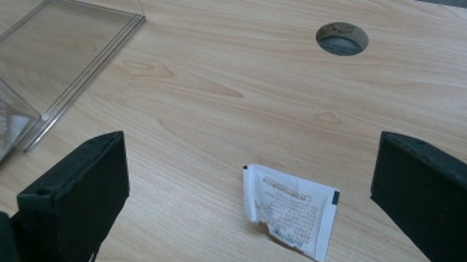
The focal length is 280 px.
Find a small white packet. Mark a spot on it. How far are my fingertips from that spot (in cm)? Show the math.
Where the fingertips would meet: pixel (248, 141), depth ≈ 11.2 cm
Small white packet: pixel (288, 202), depth ≈ 18.9 cm
Ahead = object depth - fingertip depth = 18.9 - 11.2 = 7.7 cm
Right of the fingertips ≈ 3.3 cm
Down from the fingertips ≈ 4.5 cm
Straight-line distance = sqrt(ahead^2 + right^2 + down^2) = sqrt(7.7^2 + 3.3^2 + 4.5^2) = 9.5 cm
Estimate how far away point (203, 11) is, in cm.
32.2
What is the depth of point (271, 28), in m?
0.296
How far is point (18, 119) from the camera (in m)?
0.240
